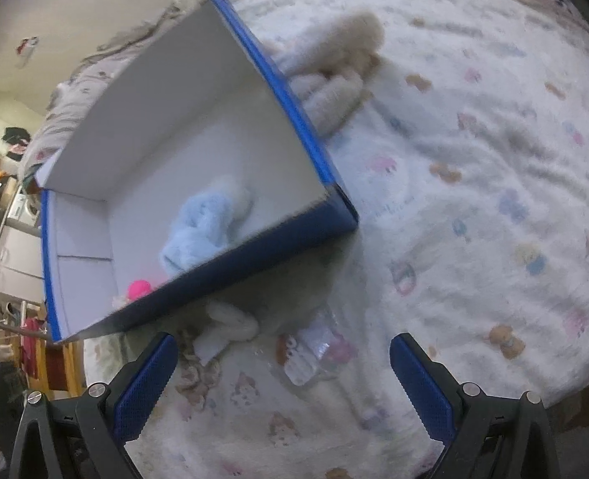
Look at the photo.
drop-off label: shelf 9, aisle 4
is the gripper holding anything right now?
No, it's empty.
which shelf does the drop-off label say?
The label says shelf 9.
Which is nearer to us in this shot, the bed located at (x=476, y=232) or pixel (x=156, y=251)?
The bed located at (x=476, y=232)
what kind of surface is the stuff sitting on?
It's on a pale fabric bed cover with a small multicoloured print.
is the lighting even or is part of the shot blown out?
It's fairly even soft light, with no large blown-out areas.
